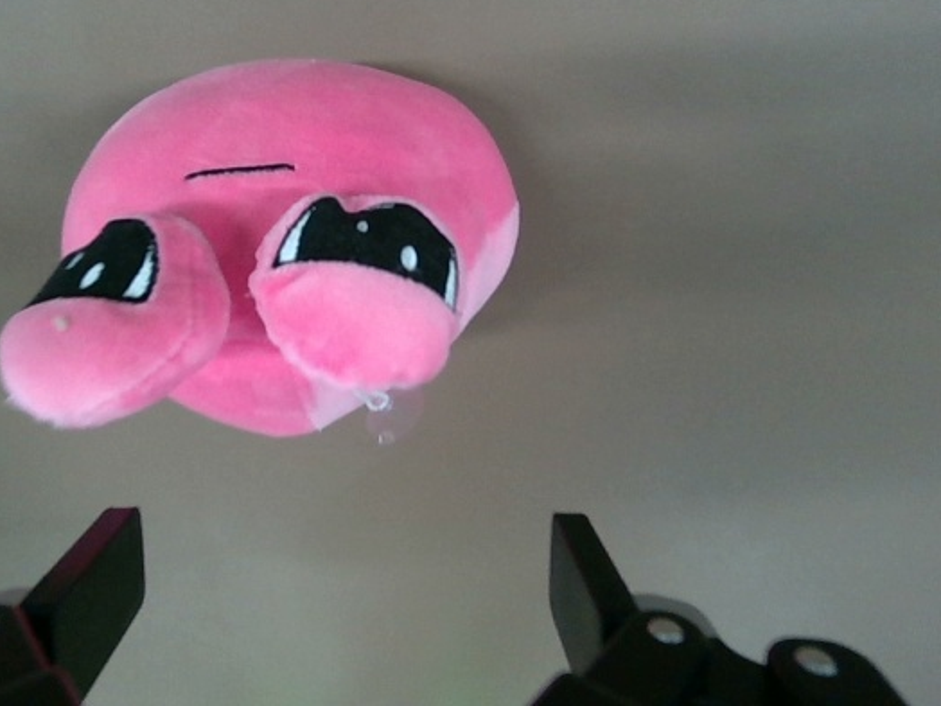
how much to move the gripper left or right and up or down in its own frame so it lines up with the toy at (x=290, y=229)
left by 1.7cm, up by 7.0cm
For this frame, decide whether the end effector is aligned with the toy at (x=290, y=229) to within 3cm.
no
